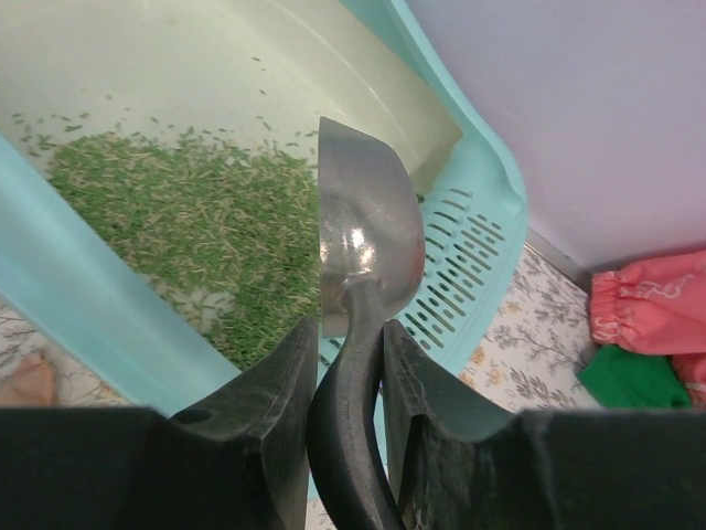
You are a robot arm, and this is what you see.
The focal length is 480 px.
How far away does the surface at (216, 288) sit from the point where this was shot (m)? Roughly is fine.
0.36 metres
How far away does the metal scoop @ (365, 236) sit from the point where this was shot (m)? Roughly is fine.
0.16 metres
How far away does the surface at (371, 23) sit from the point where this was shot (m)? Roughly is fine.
0.39 metres
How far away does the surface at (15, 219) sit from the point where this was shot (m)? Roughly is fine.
0.20 metres
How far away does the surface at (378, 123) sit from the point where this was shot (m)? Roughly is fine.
0.45 metres
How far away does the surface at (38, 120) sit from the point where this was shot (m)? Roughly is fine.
0.36 metres
